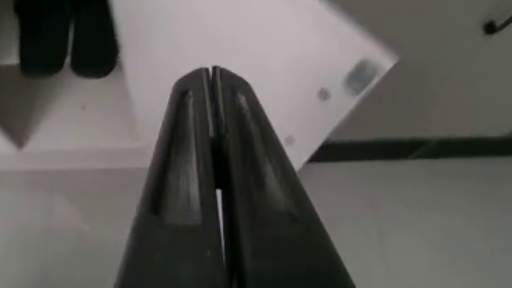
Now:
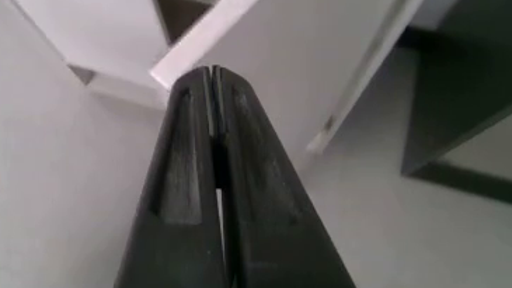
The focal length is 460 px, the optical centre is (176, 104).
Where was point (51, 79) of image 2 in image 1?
out of view
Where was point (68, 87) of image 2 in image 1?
out of view
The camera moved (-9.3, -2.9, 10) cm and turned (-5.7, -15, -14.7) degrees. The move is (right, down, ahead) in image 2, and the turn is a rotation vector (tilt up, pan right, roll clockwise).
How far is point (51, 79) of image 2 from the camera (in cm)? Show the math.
Same point in image 1: out of view, so can't triangulate
Estimated depth ≈ 111.2 cm
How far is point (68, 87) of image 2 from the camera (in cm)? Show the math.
Same point in image 1: out of view, so can't triangulate
Estimated depth ≈ 109.7 cm
